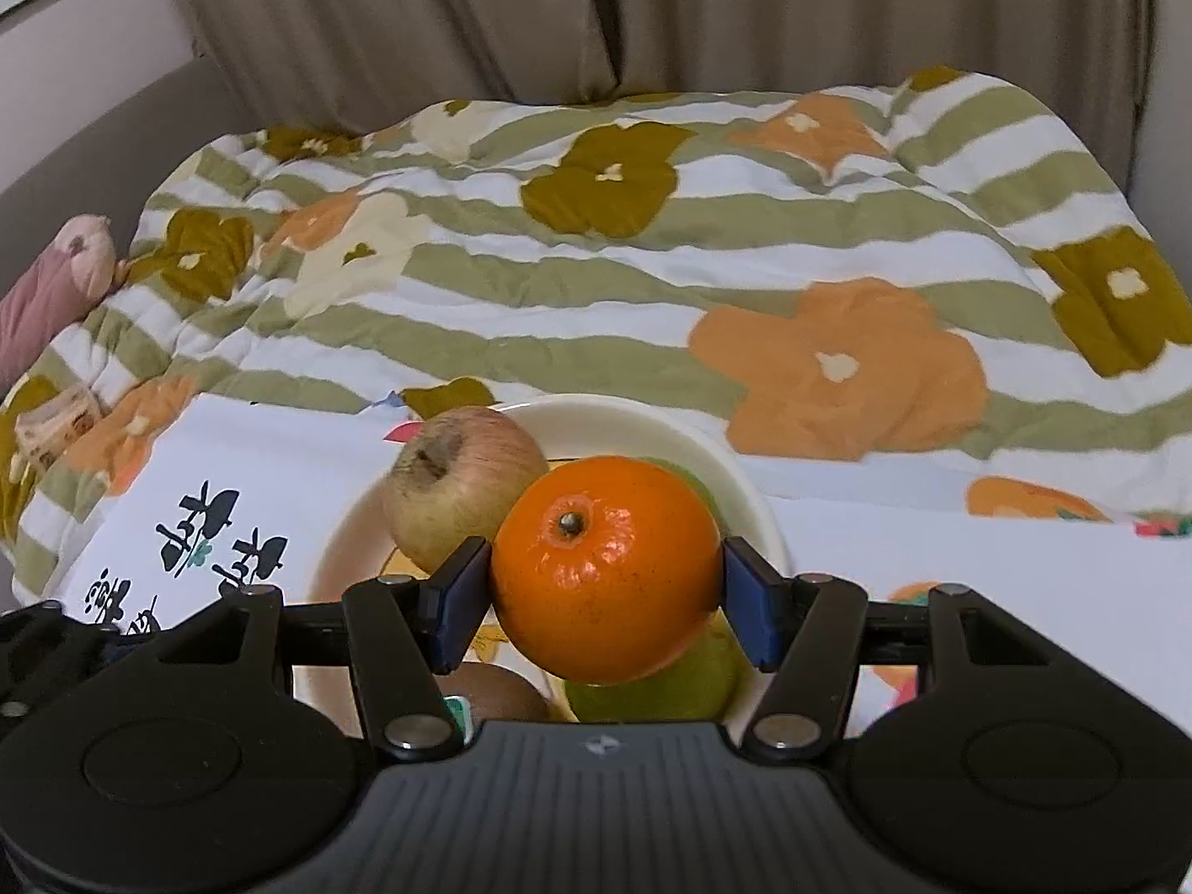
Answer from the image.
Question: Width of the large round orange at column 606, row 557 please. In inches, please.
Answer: 1.9 in.

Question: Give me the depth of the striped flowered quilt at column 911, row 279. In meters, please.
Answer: 0.589 m.

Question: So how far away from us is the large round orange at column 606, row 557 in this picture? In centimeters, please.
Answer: 11.9 cm.

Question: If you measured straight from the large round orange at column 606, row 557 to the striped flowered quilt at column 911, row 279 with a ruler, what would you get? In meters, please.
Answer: 0.592 m.

